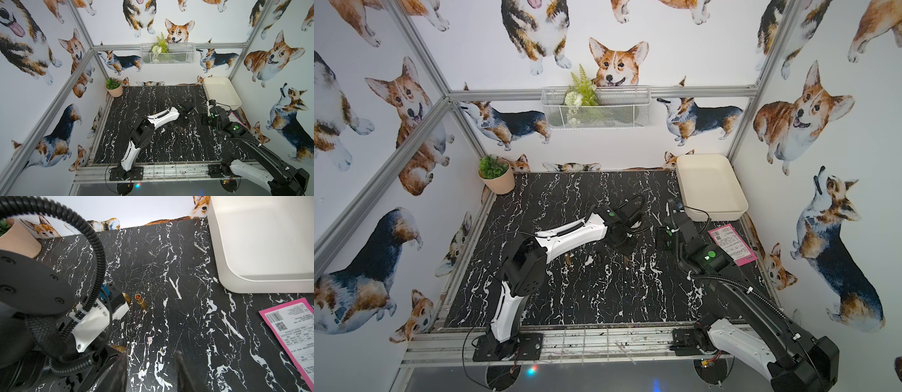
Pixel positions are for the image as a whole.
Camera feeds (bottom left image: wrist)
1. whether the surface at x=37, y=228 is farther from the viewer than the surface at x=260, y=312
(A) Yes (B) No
(A)
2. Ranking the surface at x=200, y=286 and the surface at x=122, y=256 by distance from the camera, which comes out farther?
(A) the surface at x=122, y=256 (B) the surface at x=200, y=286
(A)
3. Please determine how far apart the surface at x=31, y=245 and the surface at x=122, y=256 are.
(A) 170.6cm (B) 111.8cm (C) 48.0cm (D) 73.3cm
(C)
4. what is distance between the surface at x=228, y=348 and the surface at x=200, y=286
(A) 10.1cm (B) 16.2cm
(B)
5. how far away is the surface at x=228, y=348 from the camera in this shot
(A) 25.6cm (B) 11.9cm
(A)
